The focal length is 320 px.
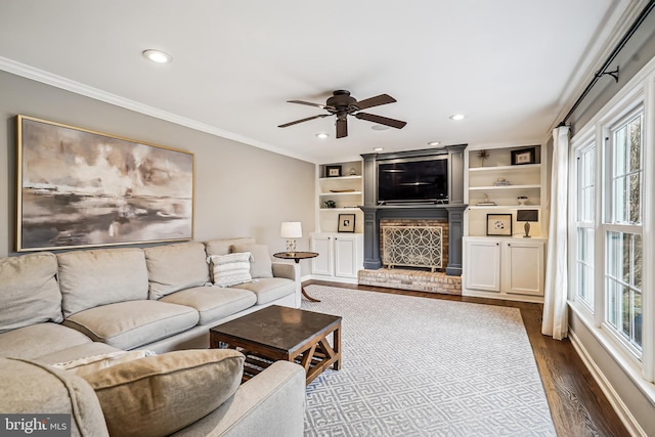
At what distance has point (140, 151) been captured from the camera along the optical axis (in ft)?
10.7

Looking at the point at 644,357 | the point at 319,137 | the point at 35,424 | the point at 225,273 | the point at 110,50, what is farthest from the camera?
the point at 319,137

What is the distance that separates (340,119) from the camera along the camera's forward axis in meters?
2.90

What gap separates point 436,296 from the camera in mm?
4957

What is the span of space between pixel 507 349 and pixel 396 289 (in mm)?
2519

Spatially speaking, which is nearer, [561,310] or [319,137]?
[561,310]

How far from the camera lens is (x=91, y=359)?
3.56 ft

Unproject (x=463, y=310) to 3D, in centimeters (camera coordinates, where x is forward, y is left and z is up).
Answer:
(419, -178, -121)

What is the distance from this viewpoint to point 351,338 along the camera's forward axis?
322 cm

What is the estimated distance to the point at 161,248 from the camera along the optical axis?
3213 millimetres

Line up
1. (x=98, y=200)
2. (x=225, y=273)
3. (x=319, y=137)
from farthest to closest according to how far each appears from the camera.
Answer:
(x=319, y=137)
(x=225, y=273)
(x=98, y=200)

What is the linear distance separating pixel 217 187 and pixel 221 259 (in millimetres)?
1086

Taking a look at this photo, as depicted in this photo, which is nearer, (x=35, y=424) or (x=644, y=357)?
(x=35, y=424)

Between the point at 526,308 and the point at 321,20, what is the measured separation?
436cm

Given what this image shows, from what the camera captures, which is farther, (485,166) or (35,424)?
(485,166)

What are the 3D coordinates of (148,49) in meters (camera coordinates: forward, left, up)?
(2.20, 1.23, 1.16)

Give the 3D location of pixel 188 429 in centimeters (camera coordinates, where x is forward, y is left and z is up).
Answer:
(89, 39, -59)

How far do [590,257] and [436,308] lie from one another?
183 cm

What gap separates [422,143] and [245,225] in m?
3.02

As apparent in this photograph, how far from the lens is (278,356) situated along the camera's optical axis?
203 cm

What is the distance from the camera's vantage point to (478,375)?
2.48 meters

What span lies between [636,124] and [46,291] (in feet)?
13.5

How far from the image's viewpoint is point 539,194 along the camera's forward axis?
489 centimetres
